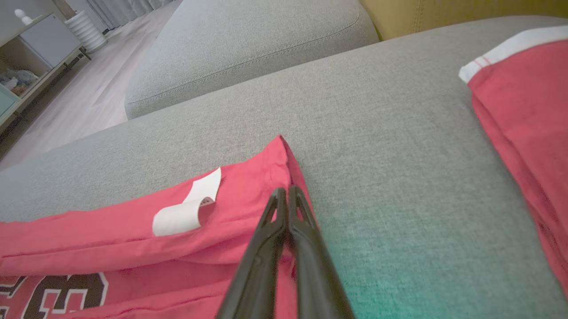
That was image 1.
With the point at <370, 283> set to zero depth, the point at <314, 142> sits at 2.4 inches.
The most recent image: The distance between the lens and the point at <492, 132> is 5.0 inches.
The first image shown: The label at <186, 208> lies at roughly 4.7 inches from the camera.
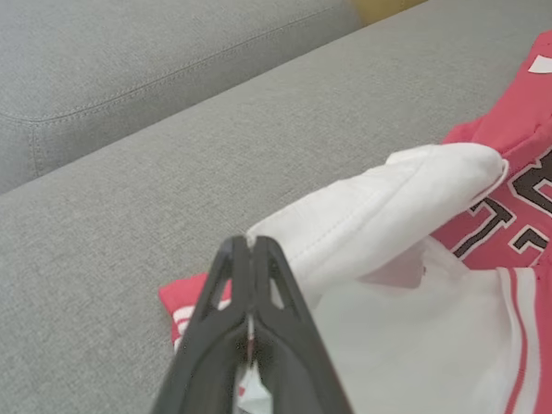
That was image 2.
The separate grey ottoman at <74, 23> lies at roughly 20.4 inches from the camera.
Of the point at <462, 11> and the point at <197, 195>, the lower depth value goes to the point at <197, 195>.
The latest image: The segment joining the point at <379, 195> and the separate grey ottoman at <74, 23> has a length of 19.9 inches.
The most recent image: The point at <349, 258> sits 5.5 inches from the camera.
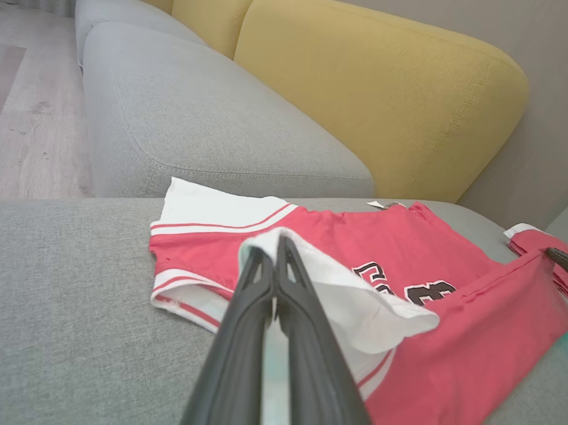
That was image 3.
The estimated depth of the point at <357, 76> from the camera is 31.7 inches.
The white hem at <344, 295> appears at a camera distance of 4.5 inches.
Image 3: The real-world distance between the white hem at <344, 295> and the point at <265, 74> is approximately 47.5 inches.
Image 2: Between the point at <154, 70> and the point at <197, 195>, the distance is 10.3 inches.
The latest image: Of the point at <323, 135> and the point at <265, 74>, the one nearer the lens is the point at <323, 135>.
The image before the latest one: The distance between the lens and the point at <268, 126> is 13.5 inches.
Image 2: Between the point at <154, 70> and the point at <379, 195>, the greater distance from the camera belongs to the point at <154, 70>.
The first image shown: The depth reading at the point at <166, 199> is 5.8 inches.
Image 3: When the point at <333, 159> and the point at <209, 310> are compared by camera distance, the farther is the point at <333, 159>.
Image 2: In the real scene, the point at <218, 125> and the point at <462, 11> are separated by 13.6 inches, point to point.
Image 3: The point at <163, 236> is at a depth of 8.9 inches.
